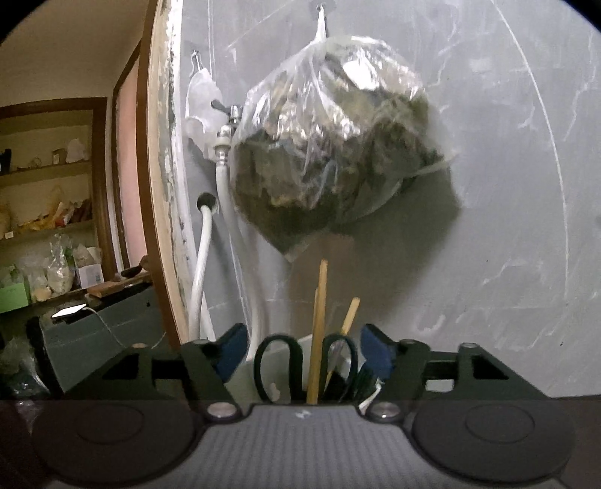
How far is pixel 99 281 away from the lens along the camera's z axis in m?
1.34

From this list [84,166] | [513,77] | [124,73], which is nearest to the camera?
[513,77]

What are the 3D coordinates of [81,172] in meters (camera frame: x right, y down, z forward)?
(-1.453, -0.522, 1.337)

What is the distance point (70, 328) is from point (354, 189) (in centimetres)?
89.6

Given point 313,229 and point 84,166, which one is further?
point 84,166

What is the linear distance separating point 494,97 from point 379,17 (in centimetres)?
22.2

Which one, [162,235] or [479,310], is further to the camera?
[162,235]

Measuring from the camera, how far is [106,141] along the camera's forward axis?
138.2 centimetres

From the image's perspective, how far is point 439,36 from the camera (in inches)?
10.53

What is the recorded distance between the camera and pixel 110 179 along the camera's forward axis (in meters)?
1.41

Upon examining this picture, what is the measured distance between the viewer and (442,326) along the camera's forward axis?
346 millimetres

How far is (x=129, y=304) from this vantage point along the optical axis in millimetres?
788

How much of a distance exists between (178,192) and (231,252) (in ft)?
0.61

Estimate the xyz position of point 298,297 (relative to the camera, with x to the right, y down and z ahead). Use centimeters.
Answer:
(-1.0, 8.4, 51.8)

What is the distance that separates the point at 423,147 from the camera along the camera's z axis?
0.26 m

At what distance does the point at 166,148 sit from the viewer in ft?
1.78

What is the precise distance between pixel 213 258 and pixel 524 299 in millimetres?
598

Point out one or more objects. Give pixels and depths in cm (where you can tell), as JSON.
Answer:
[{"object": "tap", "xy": [230, 120], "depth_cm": 45.7}, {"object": "doorframe", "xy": [157, 188], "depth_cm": 54.3}, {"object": "grey wall", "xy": [487, 188], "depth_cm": 28.2}, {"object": "white holder", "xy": [281, 370]}]
